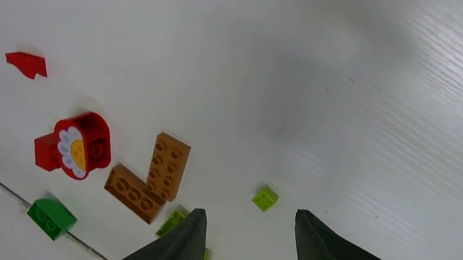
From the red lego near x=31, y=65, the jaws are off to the right as seen in the photo.
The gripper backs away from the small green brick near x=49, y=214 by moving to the right.
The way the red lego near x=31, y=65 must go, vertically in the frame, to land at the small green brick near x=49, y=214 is down.
